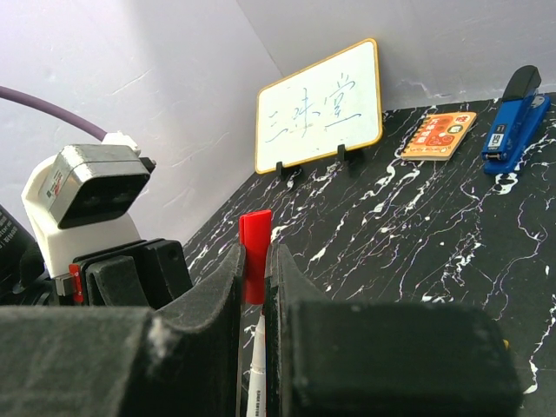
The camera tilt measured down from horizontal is 29 deg.
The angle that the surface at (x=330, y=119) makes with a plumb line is 58 deg.
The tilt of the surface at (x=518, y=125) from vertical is 1 deg.
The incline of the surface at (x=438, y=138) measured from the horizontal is 2 deg.
